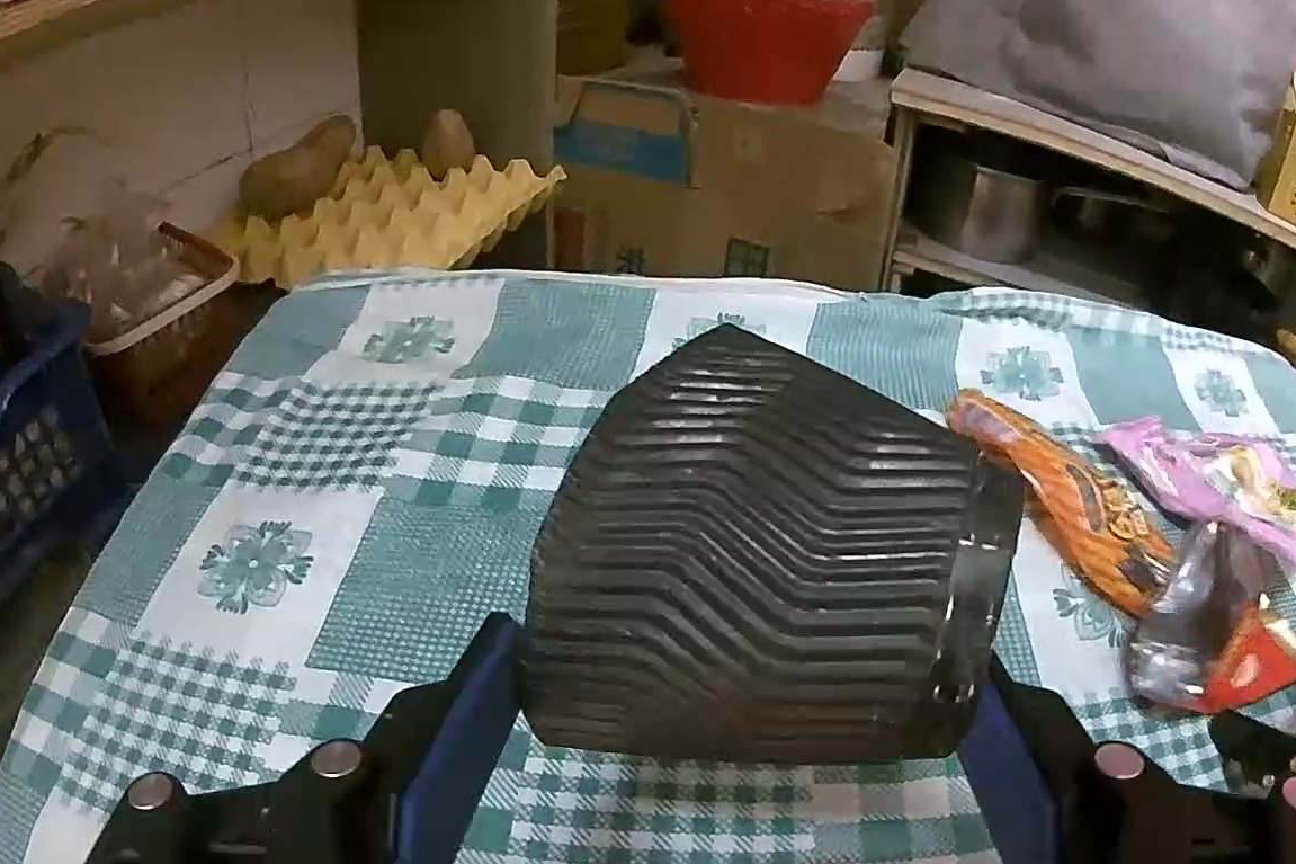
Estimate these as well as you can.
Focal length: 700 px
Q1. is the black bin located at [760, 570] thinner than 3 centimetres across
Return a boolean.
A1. False

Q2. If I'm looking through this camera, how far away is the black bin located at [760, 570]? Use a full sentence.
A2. From the viewpoint of this photo, the black bin located at [760, 570] is 100 millimetres away.

